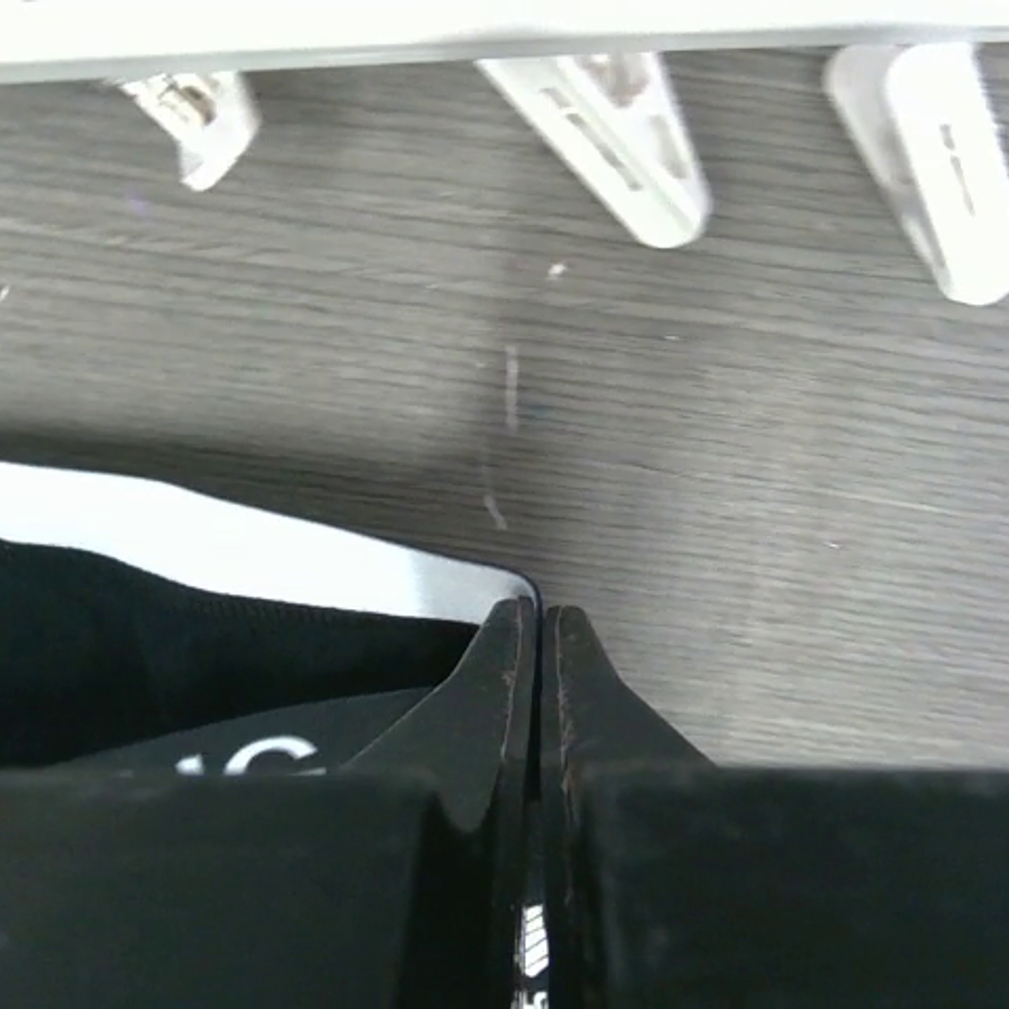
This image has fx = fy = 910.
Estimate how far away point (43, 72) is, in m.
0.106
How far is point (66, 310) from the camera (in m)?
0.185
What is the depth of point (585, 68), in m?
0.146
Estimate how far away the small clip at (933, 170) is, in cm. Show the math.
True size ≈ 2.2 cm
Edges: (881, 186), (1002, 149)
Apparent size = sqrt((1002 - 881)^2 + (186 - 149)^2) = 127 px
Distance from the camera = focal length * true size / apparent size = 910 * 2.2 / 127 = 15.8 cm
